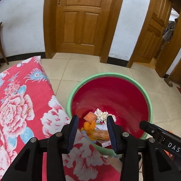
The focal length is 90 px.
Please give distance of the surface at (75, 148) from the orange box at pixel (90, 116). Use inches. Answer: 10.8 inches
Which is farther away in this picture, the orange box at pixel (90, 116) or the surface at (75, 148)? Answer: the orange box at pixel (90, 116)
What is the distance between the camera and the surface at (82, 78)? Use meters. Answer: 1.058 meters
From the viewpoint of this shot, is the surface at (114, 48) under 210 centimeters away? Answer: yes
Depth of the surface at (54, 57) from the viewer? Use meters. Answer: 1.314 meters
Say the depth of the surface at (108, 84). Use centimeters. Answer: 31.5 centimeters
